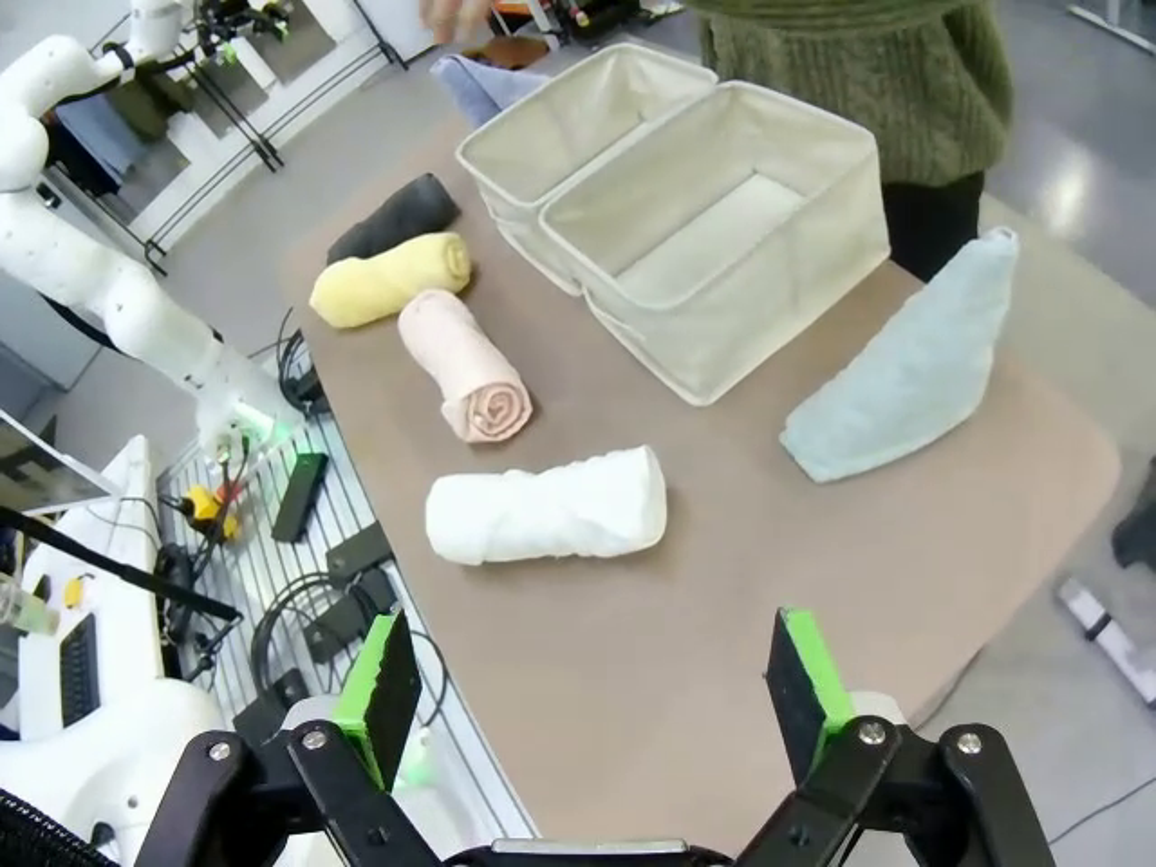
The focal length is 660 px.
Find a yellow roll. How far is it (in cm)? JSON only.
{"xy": [354, 289], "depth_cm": 82.5}
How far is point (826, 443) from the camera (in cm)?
51.1
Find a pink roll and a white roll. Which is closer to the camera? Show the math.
Pink roll: pixel (488, 407), depth ≈ 65.4 cm
White roll: pixel (600, 506), depth ≈ 51.6 cm
Comparison: 51.6 < 65.4
Answer: white roll
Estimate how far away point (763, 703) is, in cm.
47.2
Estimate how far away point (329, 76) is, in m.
3.571
